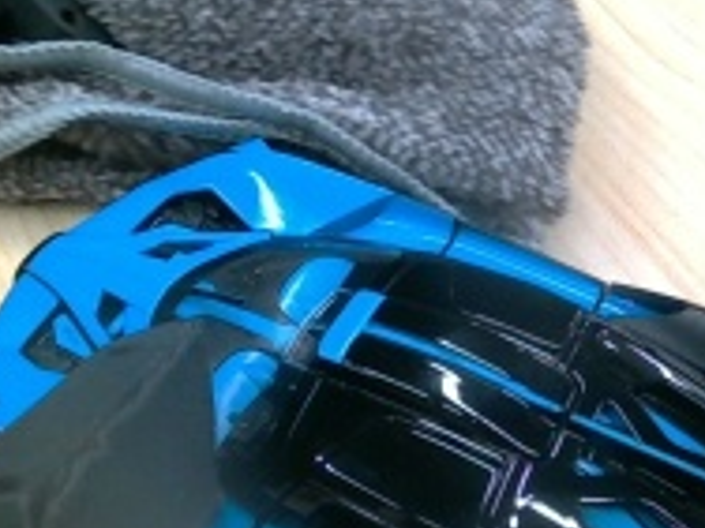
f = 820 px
The estimated depth of the toy car at (481, 469) from the camera is 0.080 m.
Seen from the camera, pixel (354, 477) lies at a depth of 0.084 m.
Relative to the camera, pixel (185, 58) sits at a depth of 0.149 m.
The picture puts pixel (88, 132) at a depth of 0.156 m.
